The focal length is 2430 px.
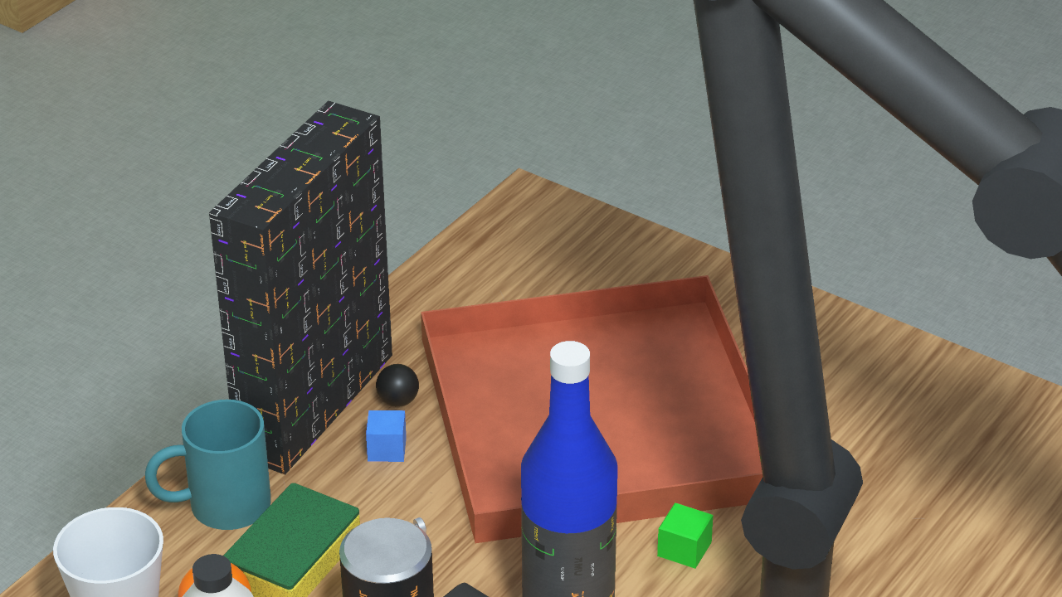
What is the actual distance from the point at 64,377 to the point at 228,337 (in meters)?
1.600

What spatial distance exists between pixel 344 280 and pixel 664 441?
0.324 metres

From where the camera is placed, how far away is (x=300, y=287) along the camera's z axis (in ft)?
6.881

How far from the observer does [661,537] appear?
6.812ft

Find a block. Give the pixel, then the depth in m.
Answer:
(386, 435), 2.171 m

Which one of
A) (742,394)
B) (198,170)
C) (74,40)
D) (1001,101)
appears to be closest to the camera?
(1001,101)

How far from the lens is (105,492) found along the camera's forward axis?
135.61 inches

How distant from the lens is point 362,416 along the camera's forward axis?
2.239 metres

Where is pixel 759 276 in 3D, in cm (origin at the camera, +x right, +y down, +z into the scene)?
(16.1, -1.5, 171.3)

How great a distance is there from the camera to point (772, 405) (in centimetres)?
177.9

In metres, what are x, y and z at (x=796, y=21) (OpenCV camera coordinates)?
(0.172, -0.180, 1.582)

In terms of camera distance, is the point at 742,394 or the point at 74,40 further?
the point at 74,40

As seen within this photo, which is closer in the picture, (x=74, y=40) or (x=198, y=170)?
(x=198, y=170)

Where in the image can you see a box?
[305,279]

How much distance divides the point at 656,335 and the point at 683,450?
0.166 metres

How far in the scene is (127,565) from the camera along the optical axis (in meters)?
2.047

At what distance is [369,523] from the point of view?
1.968 meters

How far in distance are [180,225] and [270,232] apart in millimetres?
1955

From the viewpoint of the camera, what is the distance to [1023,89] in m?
4.242
